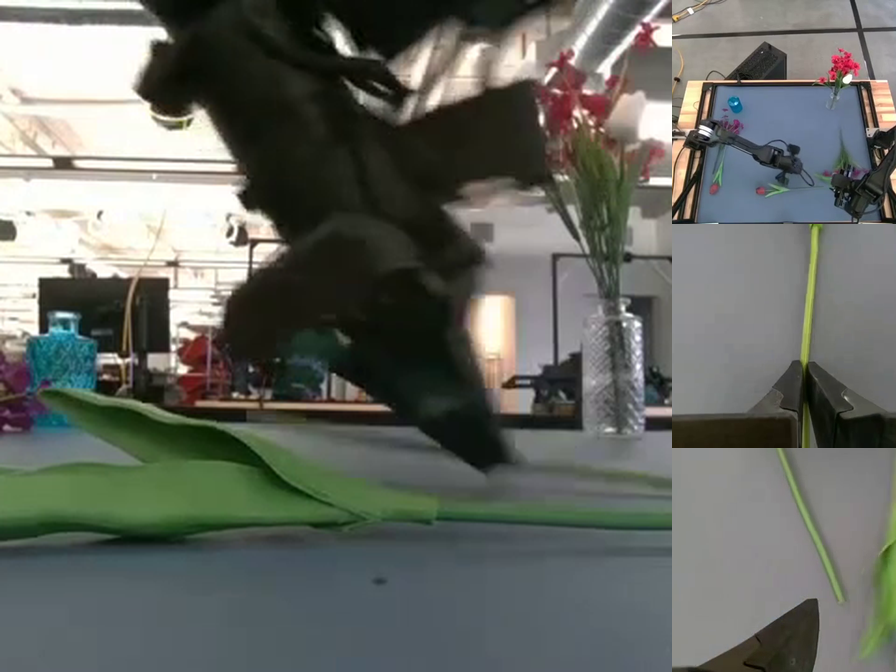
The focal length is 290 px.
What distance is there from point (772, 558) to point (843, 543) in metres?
0.051

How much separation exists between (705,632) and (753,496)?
0.100m

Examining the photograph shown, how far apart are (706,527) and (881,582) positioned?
5.11 inches

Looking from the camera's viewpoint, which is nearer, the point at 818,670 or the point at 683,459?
the point at 818,670

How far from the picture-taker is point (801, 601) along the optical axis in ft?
0.647

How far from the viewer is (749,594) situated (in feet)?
0.673

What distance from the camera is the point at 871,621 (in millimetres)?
185

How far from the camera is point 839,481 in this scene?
8.27 inches

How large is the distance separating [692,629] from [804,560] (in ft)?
0.285

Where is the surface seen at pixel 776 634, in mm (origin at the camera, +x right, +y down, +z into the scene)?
(-2, 19, 77)

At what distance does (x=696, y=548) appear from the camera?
8.65 inches

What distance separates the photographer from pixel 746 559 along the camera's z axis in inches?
8.31

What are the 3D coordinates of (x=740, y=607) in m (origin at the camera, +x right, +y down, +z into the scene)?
(-0.028, 0.033, 0.205)

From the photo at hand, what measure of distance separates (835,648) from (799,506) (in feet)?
0.339

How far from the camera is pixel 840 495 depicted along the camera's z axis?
20.7 centimetres

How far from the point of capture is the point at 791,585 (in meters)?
0.201

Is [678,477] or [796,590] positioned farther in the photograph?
[678,477]

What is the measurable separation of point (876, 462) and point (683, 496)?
144mm

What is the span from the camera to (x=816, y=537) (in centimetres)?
20.4

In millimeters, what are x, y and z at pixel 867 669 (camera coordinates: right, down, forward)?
(54, 72, 179)

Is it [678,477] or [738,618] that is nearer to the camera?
[738,618]
